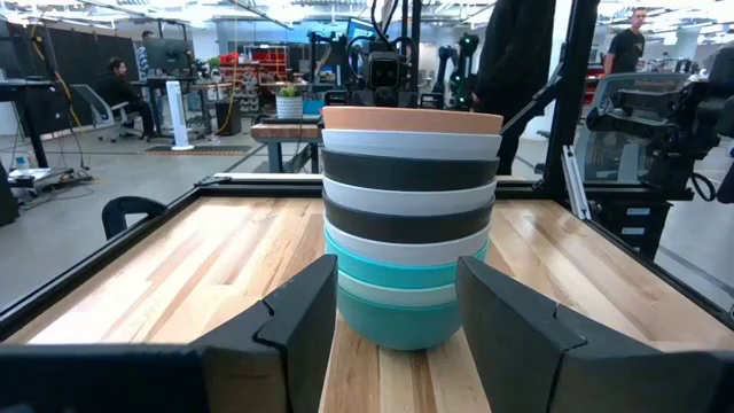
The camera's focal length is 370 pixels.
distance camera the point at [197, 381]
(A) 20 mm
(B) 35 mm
B

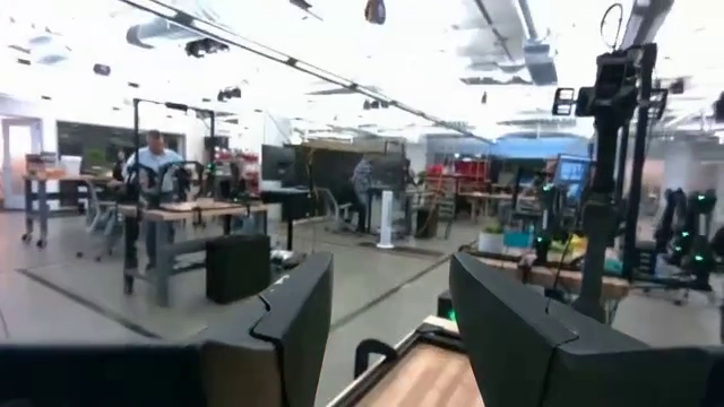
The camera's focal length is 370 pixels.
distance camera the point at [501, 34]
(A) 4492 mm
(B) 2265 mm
A

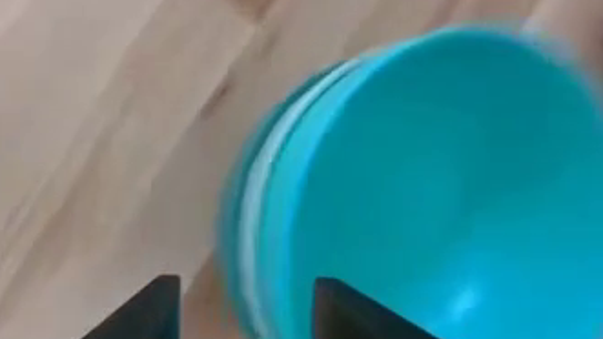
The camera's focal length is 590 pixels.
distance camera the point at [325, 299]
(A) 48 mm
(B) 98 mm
B

